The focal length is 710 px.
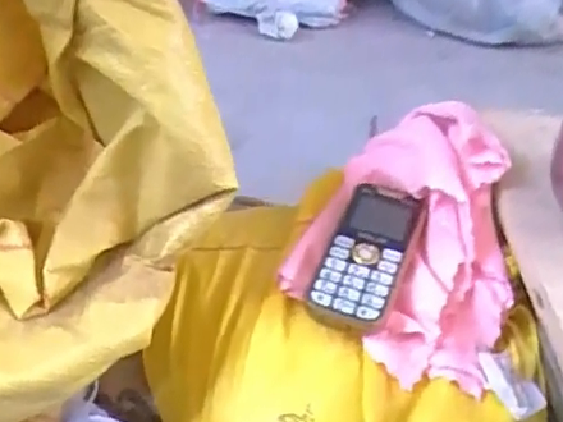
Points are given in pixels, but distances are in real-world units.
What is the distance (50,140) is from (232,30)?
176.2 centimetres

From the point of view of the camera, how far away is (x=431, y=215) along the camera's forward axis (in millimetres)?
543

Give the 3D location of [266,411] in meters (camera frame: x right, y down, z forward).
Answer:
(-0.009, 0.128, 0.455)

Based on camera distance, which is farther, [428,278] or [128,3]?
[428,278]

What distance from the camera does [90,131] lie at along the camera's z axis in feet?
1.555

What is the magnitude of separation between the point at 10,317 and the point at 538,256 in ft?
1.202

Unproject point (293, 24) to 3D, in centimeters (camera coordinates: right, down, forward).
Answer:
(4.1, -63.2, 241.8)

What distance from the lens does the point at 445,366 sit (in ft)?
1.593

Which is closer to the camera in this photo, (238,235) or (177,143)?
(177,143)

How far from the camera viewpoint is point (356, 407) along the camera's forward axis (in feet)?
1.504

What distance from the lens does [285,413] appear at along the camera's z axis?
45.6cm

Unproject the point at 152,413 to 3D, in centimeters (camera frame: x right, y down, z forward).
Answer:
(-9.6, 15.1, 53.2)

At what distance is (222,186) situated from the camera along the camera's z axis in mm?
439

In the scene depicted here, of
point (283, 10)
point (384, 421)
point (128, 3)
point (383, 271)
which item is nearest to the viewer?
point (128, 3)

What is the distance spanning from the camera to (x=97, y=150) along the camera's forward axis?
0.483m

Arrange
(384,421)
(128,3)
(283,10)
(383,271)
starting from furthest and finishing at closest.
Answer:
(283,10) → (383,271) → (384,421) → (128,3)

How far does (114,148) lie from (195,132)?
0.079 m

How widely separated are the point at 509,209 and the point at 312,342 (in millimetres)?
194

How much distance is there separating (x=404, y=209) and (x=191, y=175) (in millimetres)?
198

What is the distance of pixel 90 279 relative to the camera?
47.3 centimetres

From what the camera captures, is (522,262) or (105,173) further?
(522,262)

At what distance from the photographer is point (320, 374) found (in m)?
0.474

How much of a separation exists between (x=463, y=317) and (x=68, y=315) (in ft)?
0.896
